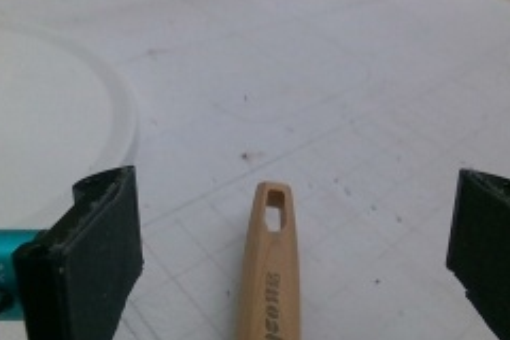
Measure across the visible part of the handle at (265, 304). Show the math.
Real span ≈ 2.2 cm
Edge pixels: (239, 304), (298, 304)
Span in the image = 298 − 239 = 59 px
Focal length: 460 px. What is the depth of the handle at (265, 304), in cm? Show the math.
Distance = focal length × real span / span in the image = 460 × 2.2 / 59 = 17.2 cm
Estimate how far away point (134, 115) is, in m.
0.254
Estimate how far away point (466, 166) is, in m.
0.289
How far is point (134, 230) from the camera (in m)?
0.096
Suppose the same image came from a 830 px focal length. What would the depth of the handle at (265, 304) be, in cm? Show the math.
Distance = focal length × real span / span in the image = 830 × 2.2 / 59 = 30.9 cm
